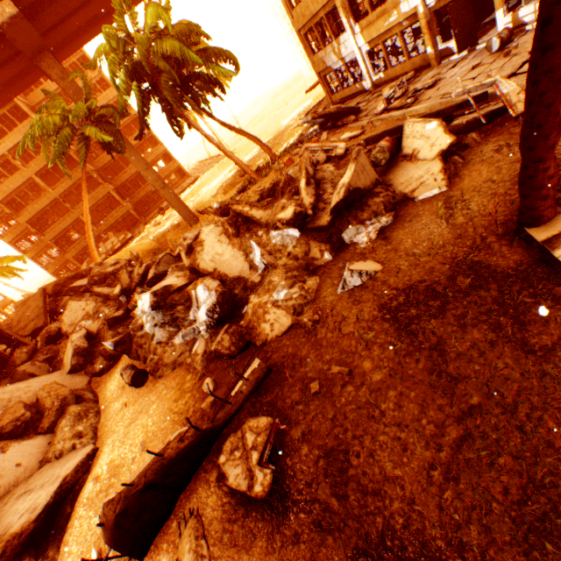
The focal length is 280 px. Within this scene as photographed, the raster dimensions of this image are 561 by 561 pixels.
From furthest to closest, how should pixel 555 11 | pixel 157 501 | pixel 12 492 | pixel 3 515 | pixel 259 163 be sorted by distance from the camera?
pixel 259 163 > pixel 12 492 > pixel 3 515 > pixel 157 501 > pixel 555 11

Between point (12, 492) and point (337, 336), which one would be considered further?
point (12, 492)

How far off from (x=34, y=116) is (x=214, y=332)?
39.6m

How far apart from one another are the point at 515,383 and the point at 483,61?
14.2 metres

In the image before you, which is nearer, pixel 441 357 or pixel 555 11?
pixel 555 11

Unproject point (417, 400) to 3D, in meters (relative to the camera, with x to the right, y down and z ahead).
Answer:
(2.06, 1.79, 4.21)

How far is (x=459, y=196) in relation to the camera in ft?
21.2

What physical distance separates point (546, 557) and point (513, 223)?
4888 mm

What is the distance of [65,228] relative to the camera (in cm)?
3528

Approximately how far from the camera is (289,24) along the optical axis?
65.9m

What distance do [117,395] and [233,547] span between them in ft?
22.1

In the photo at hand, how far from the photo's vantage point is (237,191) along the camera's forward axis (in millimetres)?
24359

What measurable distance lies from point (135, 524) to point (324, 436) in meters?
3.11

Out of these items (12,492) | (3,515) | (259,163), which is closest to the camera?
(3,515)

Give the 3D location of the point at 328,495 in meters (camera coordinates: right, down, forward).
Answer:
(0.67, 3.02, 3.94)

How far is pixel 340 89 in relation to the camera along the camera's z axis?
2167cm

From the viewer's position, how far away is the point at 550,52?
3246 mm

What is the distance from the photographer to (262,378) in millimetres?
5832

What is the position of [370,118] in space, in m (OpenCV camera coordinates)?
(4.89, -8.80, 15.27)

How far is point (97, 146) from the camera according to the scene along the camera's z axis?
4500 centimetres

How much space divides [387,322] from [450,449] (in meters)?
2.18

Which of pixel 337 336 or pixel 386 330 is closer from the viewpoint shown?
pixel 386 330

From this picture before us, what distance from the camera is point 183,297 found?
29.6ft
